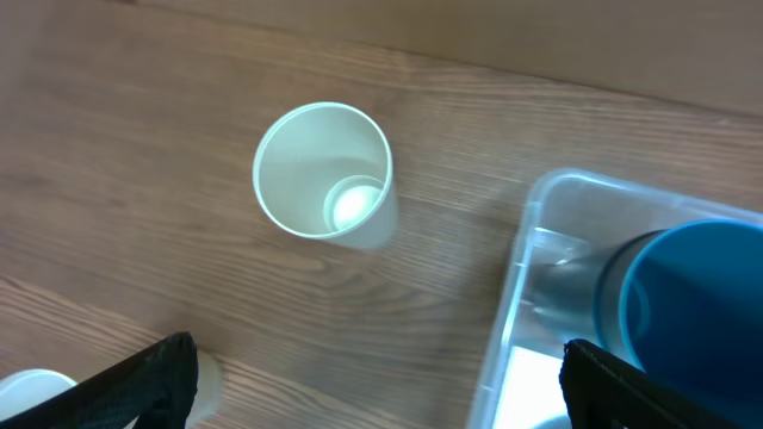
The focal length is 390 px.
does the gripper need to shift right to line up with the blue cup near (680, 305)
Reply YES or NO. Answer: YES
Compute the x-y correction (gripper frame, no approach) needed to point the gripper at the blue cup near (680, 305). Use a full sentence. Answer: The in-plane displacement from the gripper axis to the blue cup near (680, 305) amounts to 19.0 cm to the right and 8.7 cm down.
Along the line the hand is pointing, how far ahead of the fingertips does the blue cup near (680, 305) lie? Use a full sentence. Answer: In the gripper's forward direction, the gap from the tips to the blue cup near (680, 305) measures 12.4 cm.
